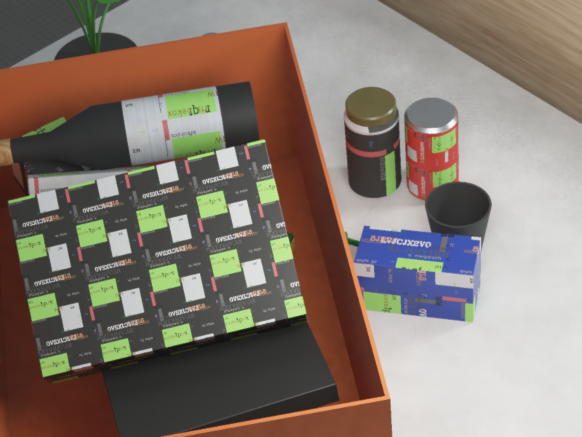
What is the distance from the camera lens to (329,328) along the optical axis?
1.927 metres

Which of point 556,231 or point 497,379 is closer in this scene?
point 497,379

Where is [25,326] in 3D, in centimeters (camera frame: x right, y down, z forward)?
(-31.6, 12.9, 196.7)

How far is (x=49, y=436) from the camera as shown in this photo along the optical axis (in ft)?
6.053

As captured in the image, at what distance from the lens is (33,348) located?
1941mm

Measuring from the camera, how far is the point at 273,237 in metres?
1.726

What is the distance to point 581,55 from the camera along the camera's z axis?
7.122 ft

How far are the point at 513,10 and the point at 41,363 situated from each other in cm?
88.1

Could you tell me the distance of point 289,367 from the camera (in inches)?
66.89

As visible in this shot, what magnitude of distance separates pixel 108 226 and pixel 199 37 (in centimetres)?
34.6

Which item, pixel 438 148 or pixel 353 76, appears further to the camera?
pixel 353 76

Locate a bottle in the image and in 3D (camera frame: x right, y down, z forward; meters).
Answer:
(145, 130), at (-0.166, -0.101, 1.883)

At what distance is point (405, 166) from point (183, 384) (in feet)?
1.780

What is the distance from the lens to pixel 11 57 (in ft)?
11.210

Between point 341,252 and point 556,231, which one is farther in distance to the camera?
point 556,231

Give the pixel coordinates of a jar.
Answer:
(372, 142)

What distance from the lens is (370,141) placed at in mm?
2008

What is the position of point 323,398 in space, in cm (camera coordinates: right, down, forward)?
(3.3, 18.2, 167.1)

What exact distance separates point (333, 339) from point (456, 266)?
167 mm
